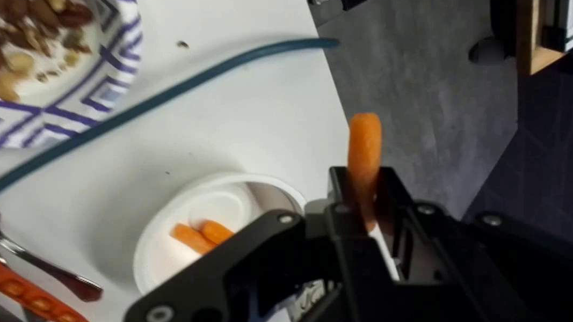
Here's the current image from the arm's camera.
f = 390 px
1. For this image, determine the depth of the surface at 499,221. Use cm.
around 11.8 centimeters
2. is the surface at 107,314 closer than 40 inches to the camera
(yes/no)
yes
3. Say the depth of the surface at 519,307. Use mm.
around 78 millimeters
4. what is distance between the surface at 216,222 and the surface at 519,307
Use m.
around 0.328 meters
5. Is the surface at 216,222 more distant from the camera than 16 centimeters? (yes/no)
yes
